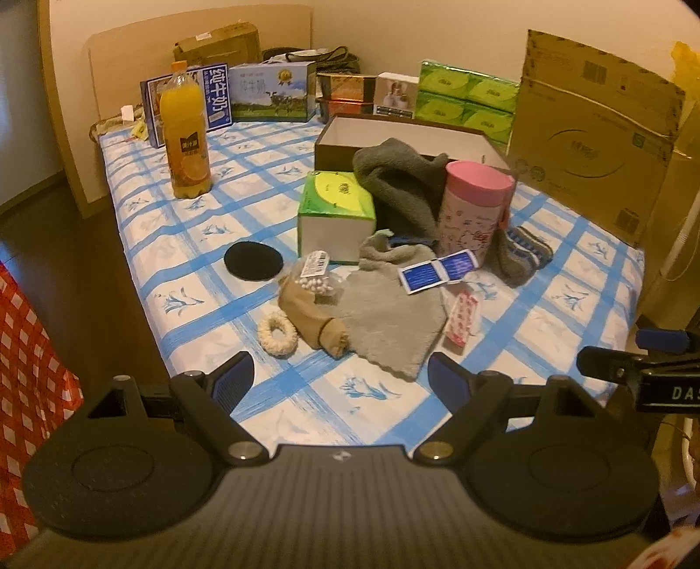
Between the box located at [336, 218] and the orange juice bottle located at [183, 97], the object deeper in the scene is the orange juice bottle.
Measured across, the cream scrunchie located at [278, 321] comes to 0.041 m.
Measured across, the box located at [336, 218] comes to 0.096 m.
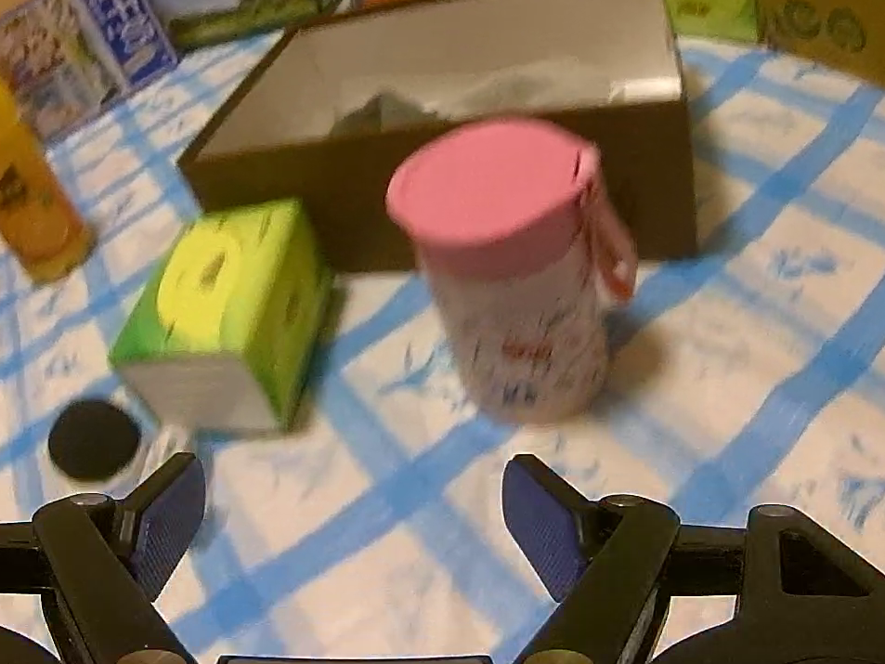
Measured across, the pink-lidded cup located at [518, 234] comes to 0.096 m.
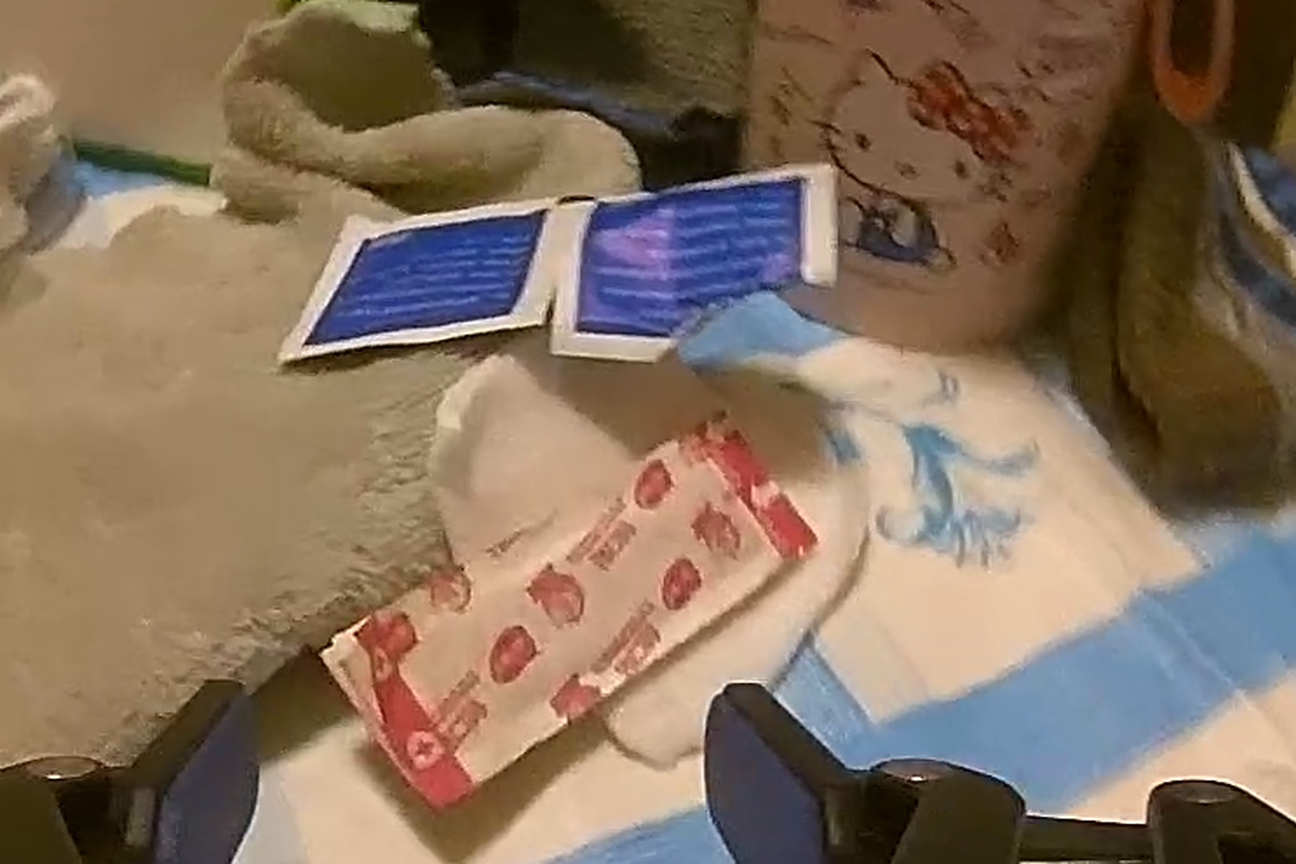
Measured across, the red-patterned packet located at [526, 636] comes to 0.029 m.
